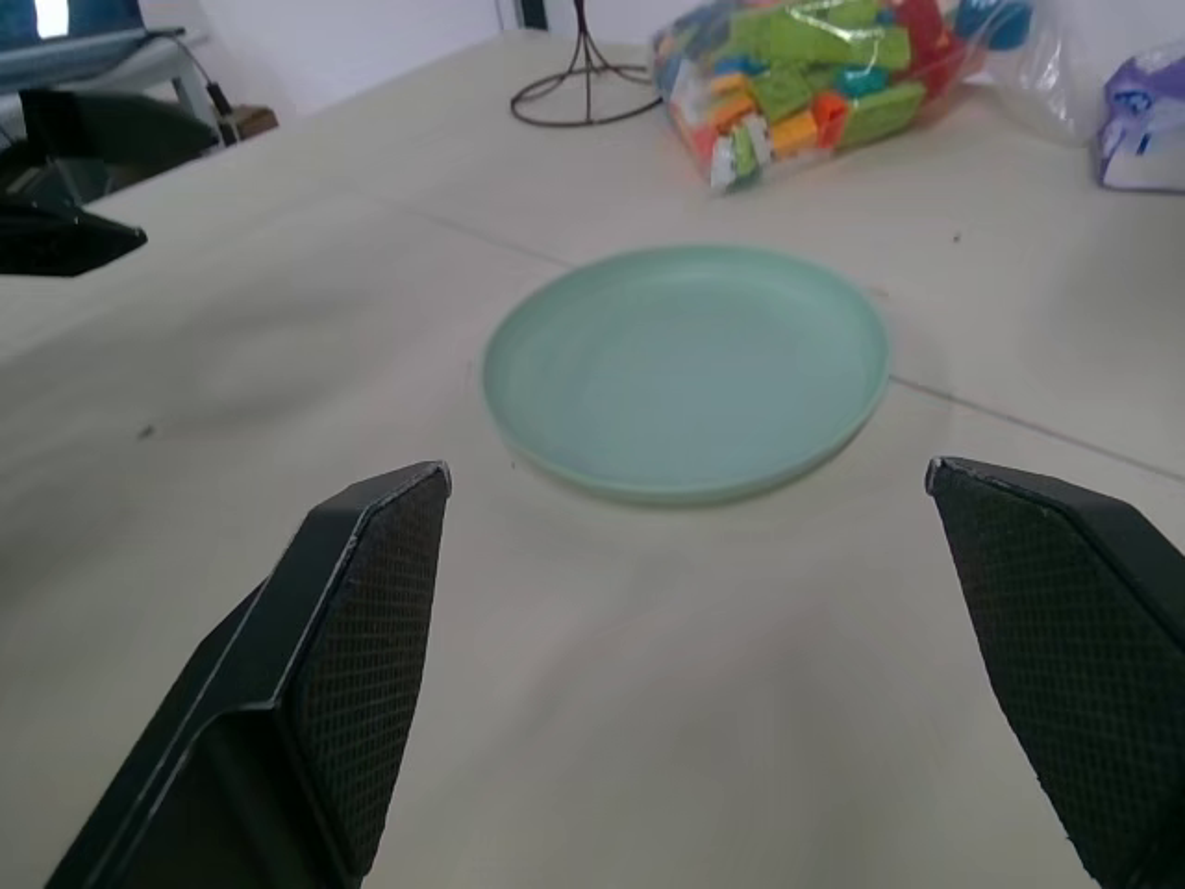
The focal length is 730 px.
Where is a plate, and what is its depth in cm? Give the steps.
Location: (686, 367)
Endpoints: (482, 375), (887, 375)
Size in the image = 887 - 482 = 405 px
True size: about 19.0 cm
Depth = focal length * true size / size in the image = 730 * 19.0 / 405 = 34.2 cm
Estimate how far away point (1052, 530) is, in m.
0.075
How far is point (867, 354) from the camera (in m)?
0.337
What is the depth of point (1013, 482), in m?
0.085
